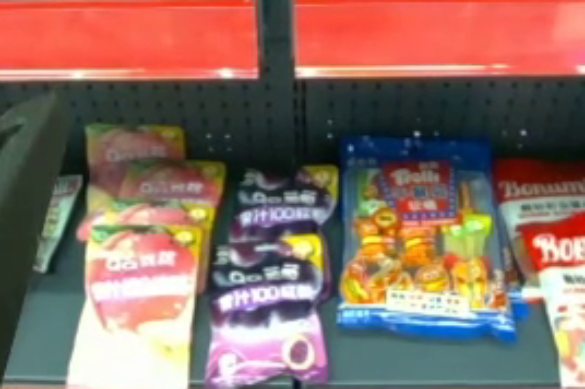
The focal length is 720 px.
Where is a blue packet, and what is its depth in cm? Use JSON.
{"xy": [426, 283], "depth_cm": 66.1}
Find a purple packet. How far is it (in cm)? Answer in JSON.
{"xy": [265, 274], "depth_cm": 69.2}
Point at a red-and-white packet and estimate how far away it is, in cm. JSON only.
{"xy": [546, 189], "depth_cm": 75.6}
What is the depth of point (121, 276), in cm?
67.4
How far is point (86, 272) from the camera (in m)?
0.681
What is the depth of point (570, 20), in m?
0.341
